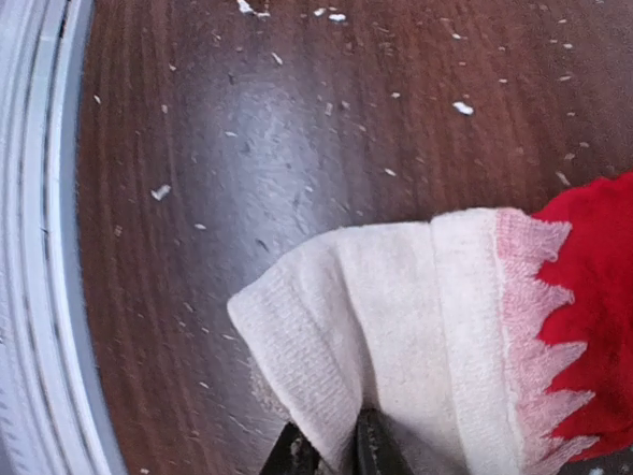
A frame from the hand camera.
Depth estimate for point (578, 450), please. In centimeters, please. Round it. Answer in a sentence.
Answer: From where the picture was taken, point (578, 450) is about 7 cm away.
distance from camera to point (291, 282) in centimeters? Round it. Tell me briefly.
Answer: The camera depth at point (291, 282) is 8 cm.
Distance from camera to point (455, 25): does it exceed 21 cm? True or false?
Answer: false
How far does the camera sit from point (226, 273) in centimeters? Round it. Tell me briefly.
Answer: The depth of point (226, 273) is 11 cm.
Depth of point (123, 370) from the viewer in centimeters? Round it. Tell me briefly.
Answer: The depth of point (123, 370) is 13 cm.
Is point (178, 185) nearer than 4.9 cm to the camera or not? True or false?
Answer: false
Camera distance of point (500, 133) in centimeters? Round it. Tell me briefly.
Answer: Point (500, 133) is at a depth of 9 cm.
